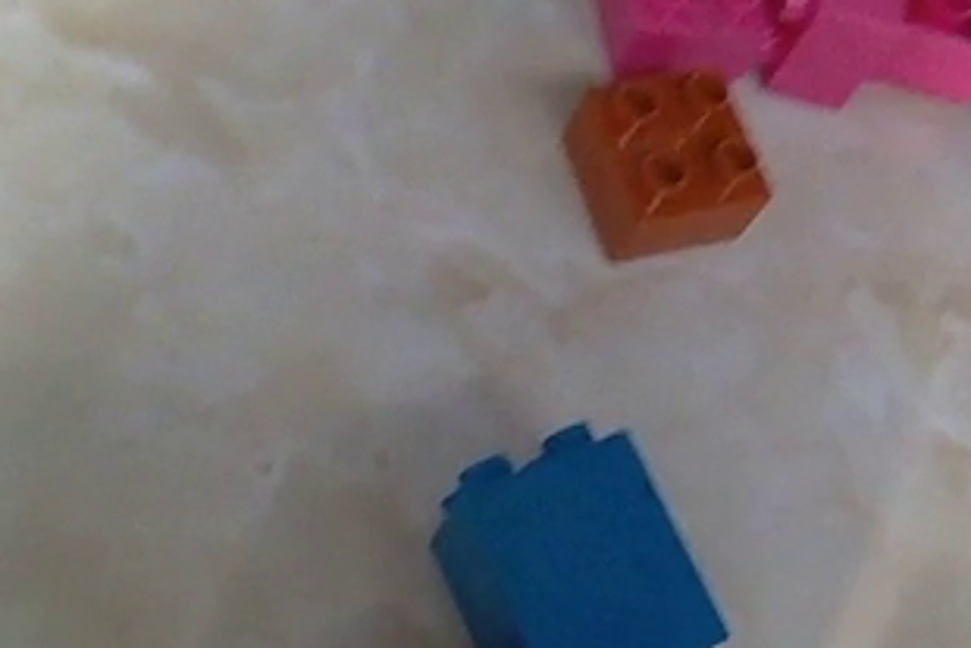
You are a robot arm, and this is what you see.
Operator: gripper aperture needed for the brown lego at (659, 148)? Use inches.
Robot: 1.3 in, roughly.
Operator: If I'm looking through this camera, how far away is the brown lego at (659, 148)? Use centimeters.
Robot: Around 24.5 cm.
